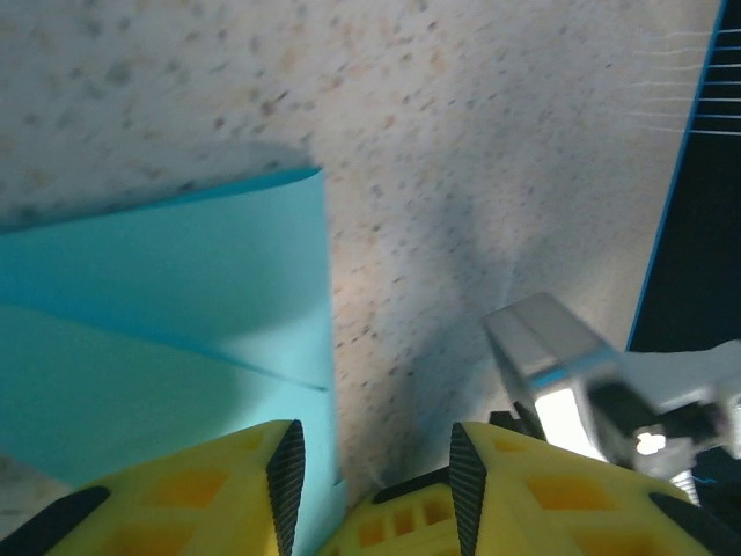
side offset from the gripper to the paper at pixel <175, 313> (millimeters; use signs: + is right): -40
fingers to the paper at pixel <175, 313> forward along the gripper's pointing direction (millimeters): 8
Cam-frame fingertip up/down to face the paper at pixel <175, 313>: up
